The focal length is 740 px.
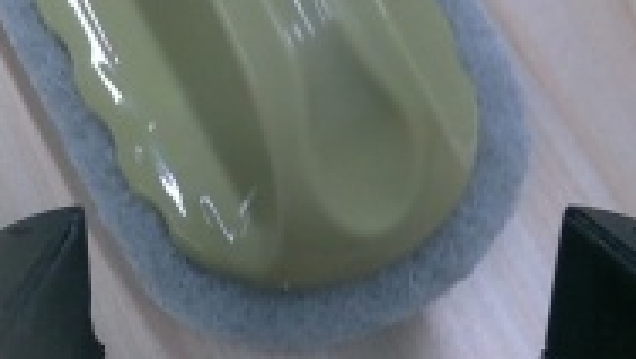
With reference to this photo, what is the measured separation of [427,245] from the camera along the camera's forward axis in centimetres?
12.8

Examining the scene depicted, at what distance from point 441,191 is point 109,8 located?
63 mm

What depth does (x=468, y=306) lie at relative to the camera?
152 millimetres

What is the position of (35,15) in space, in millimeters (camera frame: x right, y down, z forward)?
(-51, -30, 130)

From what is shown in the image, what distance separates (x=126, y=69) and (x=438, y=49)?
2.04 inches

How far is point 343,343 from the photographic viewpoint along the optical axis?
0.484 ft

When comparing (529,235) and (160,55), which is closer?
(160,55)

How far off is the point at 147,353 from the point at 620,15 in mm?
124

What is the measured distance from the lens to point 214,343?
145 millimetres

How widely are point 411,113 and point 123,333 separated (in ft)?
0.24

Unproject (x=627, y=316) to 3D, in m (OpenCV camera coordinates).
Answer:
(0.035, 0.016, 0.087)

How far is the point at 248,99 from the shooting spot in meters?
0.11

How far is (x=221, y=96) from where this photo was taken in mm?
116

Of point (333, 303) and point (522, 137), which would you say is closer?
point (333, 303)

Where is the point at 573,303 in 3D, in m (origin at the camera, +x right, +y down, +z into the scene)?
(0.033, 0.016, 0.098)

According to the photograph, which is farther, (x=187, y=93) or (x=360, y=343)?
(x=360, y=343)

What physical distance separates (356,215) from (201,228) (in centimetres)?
2.6

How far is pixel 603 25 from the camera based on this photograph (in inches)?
6.55

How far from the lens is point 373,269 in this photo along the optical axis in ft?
0.40

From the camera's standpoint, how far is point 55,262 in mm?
83
